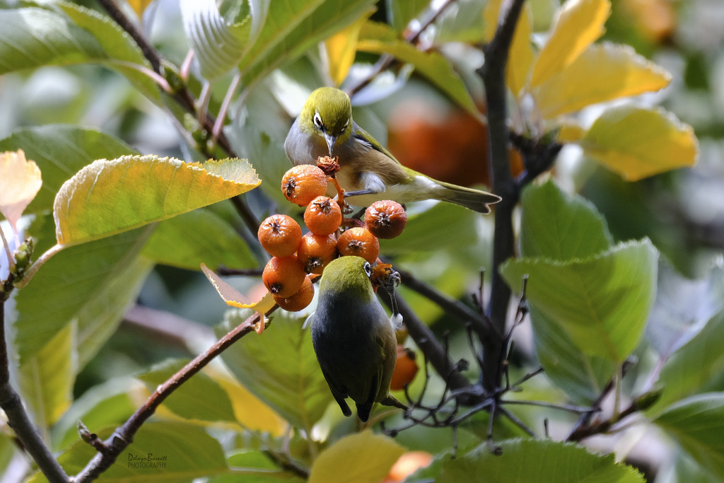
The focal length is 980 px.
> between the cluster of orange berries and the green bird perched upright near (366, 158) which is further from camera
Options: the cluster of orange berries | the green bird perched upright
the green bird perched upright
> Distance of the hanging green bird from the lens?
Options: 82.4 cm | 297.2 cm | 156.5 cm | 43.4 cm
43.4 cm
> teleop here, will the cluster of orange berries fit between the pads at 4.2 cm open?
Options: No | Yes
No
